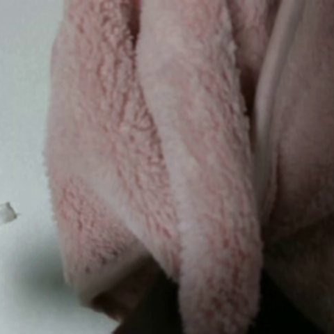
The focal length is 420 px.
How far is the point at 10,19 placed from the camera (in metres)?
0.13

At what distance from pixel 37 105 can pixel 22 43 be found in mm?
18

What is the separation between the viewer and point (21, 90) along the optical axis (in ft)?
0.43

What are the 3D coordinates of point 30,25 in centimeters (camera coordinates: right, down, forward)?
(-4.0, -4.2, 12.8)

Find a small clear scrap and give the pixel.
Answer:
[2, 213]

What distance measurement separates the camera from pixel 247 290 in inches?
3.10

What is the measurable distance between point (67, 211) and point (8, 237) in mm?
32

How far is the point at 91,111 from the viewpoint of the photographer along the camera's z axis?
0.346ft

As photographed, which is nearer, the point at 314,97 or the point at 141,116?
the point at 141,116

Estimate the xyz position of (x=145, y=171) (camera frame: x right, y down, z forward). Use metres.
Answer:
(-0.005, 0.001, 0.097)

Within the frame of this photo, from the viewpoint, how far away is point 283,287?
126 mm

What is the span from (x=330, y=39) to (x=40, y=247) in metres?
0.11

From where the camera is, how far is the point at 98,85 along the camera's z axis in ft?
0.34

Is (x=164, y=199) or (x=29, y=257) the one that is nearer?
(x=164, y=199)

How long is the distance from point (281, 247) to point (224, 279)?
5.1 cm

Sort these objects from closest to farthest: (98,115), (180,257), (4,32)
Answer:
1. (180,257)
2. (98,115)
3. (4,32)

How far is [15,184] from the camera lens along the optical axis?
134mm

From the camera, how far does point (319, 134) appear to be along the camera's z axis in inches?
4.70
